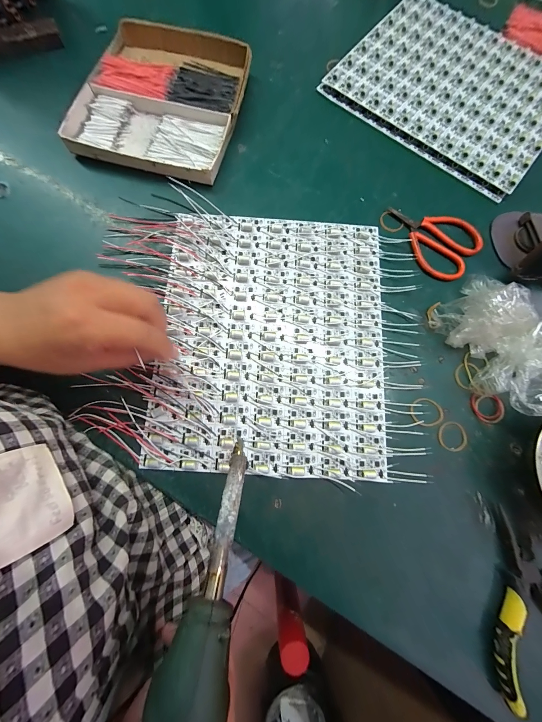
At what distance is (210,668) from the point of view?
133 millimetres

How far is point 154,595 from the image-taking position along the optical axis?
0.23 m

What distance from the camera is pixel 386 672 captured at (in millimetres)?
662

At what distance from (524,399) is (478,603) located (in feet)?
0.62

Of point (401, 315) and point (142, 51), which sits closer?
point (401, 315)

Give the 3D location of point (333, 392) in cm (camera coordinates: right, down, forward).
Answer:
(6.6, 3.3, 27.4)

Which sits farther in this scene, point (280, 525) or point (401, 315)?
point (401, 315)

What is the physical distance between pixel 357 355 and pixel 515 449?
185mm

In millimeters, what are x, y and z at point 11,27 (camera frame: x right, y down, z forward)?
(-351, -451, 353)

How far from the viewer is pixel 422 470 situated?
0.26 m

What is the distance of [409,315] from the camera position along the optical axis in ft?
0.95

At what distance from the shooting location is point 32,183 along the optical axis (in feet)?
1.05

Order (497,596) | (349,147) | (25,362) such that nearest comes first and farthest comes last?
(25,362) → (497,596) → (349,147)

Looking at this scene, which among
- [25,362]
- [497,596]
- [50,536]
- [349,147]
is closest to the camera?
[50,536]

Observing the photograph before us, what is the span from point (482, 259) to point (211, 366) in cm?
34.3

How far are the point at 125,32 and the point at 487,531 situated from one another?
2.407 ft

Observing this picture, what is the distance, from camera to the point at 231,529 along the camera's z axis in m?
0.17

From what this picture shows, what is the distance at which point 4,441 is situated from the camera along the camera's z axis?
160mm

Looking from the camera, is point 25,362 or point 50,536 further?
point 25,362

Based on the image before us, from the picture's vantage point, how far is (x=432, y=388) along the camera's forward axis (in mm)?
279

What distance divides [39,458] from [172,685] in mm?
146

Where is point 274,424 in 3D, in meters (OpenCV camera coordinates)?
(0.004, 0.065, 0.266)

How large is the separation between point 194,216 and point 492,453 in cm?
41.6
